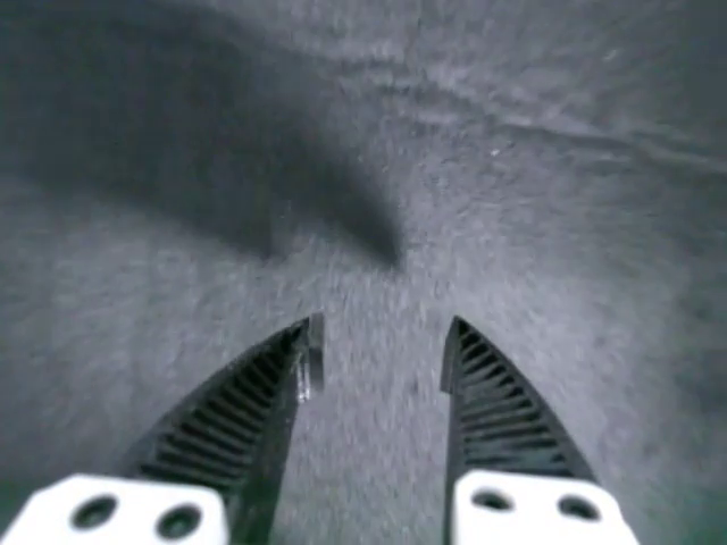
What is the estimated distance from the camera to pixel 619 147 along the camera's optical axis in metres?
0.14

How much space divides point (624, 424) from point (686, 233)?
0.198 feet

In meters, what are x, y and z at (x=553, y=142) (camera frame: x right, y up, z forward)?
(0.051, 0.035, 0.137)

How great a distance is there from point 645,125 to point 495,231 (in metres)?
0.05

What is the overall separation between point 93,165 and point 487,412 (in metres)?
0.12

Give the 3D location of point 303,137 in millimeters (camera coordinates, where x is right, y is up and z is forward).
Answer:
(-16, 36, 137)

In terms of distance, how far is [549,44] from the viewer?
131 mm

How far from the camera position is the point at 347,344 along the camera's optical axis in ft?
0.50

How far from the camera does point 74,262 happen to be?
0.14 meters

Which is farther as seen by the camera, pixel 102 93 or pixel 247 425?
pixel 102 93

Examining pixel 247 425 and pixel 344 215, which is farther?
pixel 344 215

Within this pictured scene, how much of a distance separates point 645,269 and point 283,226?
0.337 ft

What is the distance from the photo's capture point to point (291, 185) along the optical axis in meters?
0.14

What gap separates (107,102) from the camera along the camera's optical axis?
135 mm

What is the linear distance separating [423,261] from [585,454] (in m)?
0.08

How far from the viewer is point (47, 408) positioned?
0.16m

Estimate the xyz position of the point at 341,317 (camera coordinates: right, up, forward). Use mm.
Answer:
(-7, -13, 150)

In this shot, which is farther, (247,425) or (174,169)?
(174,169)

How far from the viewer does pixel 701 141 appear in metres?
0.14

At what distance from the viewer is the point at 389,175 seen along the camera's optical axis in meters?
0.14

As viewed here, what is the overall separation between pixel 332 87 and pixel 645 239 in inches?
3.76
